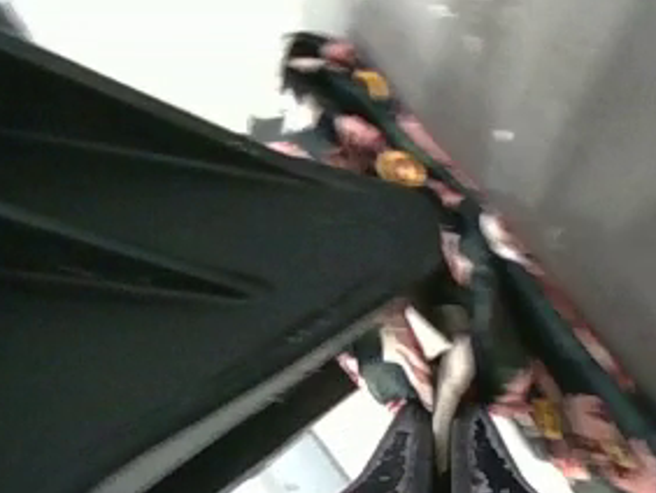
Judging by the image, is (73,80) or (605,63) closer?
(605,63)

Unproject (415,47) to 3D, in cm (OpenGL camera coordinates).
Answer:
(1.3, 3.0, -13.8)

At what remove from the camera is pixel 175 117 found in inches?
5.23

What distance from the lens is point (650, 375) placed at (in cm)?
12.3

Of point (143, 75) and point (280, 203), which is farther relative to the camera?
point (143, 75)

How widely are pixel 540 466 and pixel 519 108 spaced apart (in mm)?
61

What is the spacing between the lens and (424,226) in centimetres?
13.9

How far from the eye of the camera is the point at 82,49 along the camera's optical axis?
0.319 metres

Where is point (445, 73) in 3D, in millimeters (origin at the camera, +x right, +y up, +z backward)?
(17, 25, -134)

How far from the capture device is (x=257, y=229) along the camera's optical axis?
0.431 ft

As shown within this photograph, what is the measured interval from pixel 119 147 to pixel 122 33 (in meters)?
0.147

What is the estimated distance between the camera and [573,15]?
105 millimetres

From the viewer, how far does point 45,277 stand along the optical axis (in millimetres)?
119

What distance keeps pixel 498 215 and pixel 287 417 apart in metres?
0.047

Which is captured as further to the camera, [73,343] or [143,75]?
[143,75]

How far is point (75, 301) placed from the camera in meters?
0.119

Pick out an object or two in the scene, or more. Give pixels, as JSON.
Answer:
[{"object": "tie", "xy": [587, 431]}]

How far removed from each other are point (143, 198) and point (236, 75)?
8.6cm
